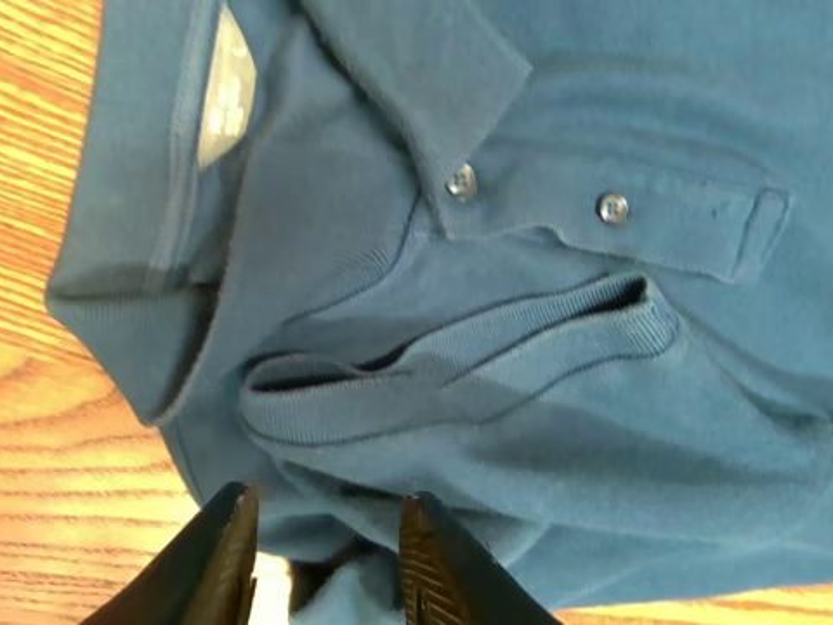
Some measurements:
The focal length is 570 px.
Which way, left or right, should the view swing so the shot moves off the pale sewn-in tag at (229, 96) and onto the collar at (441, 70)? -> Right.
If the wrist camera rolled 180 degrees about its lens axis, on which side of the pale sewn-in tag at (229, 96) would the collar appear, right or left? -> Left.
